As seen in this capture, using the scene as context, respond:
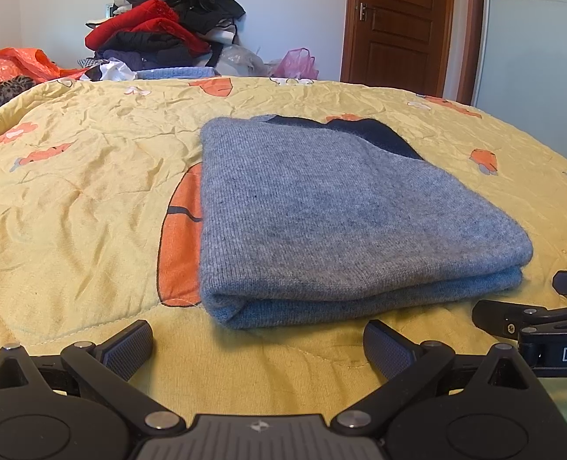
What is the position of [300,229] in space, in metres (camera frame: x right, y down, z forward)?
(0.009, 0.000, 0.172)

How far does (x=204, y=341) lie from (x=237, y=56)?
1.943m

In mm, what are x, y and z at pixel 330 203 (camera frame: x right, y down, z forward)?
(27, -16, 189)

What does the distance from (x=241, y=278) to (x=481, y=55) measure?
5.327 feet

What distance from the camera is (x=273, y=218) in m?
0.171

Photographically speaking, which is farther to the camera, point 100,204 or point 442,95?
point 442,95

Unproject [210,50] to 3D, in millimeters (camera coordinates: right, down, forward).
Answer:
(-413, -1073, 1699)

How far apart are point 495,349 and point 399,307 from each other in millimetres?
81

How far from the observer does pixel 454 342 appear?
0.143 m

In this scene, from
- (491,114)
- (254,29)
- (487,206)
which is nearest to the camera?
(487,206)

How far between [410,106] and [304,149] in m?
0.511

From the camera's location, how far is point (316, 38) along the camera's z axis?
6.907 feet

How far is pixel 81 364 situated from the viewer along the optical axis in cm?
7.2

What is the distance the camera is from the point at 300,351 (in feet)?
0.454

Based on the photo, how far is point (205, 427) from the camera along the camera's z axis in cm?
5.5

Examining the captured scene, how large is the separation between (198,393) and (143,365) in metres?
0.029

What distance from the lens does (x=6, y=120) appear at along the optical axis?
1.392 feet

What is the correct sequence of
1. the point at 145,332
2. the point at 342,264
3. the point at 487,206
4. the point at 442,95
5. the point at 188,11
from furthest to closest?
the point at 442,95, the point at 188,11, the point at 487,206, the point at 342,264, the point at 145,332

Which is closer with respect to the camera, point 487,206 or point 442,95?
point 487,206

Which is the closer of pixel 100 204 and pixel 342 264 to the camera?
pixel 342 264

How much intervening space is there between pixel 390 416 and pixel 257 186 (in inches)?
5.72

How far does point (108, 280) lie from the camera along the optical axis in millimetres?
163

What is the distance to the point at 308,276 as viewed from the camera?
0.144 m
